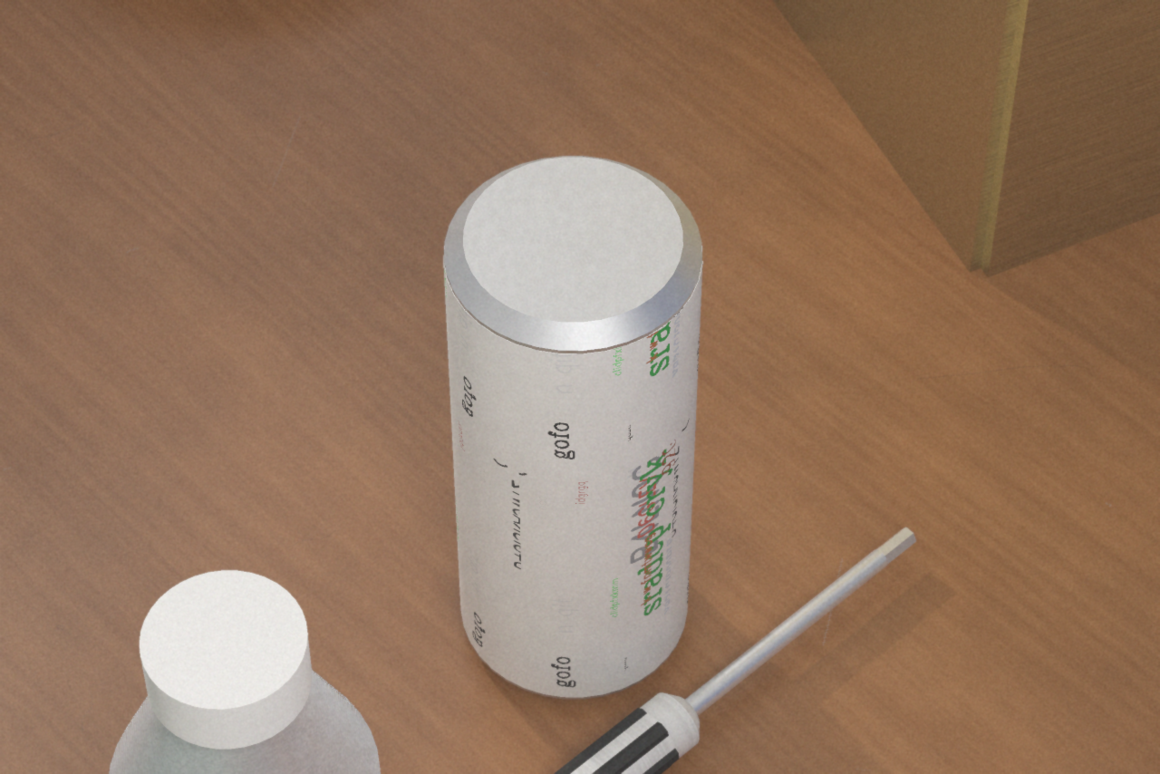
Please tell me the depth of the can near (573, 420) as seen from the camera. Give it in cm. Reply in plain English. The camera sees the can near (573, 420) at a depth of 67.6 centimeters.
Find the depth of pixel (137, 622). Give it in cm. Reply in plain English. Looking through the camera, pixel (137, 622) is about 77.5 centimeters away.
the depth at pixel (933, 598)? Give it in cm. Reply in plain English. Pixel (933, 598) has a depth from the camera of 78.0 centimeters.
So how far away from us is pixel (970, 14) in this picture? Give it in cm. Reply in plain English. By my estimate, pixel (970, 14) is 79.0 centimeters from the camera.
Tell me how far into the scene pixel (472, 267) sits, measured from the camera. Give it in cm. Reply in plain English. Pixel (472, 267) sits 66.7 centimeters from the camera.
If I drew a straight line from pixel (417, 704) to the can near (573, 420), how long would it be? Give it in cm. Reply in plain English. Between pixel (417, 704) and the can near (573, 420), the distance is 11.3 centimeters.
Measure the straight-line distance from pixel (472, 267) to pixel (933, 598). Give it in cm. Reply in plain English. The actual distance between pixel (472, 267) and pixel (933, 598) is close to 17.1 centimeters.
